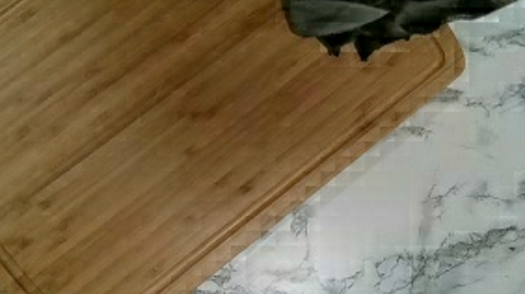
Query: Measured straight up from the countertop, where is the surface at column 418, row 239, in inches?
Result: Its height is 0.0 inches.
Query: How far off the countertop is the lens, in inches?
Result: The camera is at 18.3 inches.
